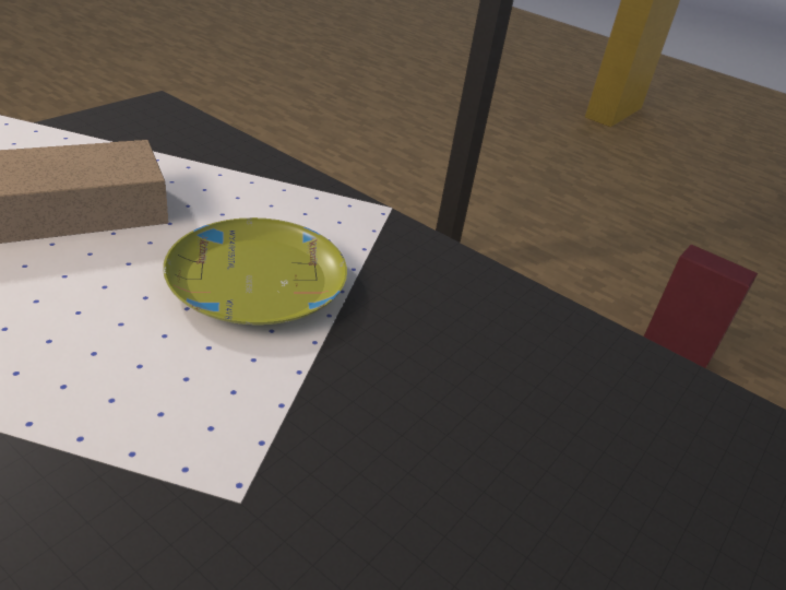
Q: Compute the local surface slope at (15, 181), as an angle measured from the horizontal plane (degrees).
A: 0
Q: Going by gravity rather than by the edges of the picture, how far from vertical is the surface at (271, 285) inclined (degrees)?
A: 90
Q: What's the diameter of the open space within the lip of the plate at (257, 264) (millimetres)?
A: 130
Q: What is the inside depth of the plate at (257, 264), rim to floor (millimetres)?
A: 11
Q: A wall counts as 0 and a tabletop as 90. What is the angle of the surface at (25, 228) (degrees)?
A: 0
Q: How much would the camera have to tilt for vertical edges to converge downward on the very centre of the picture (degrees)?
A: 53
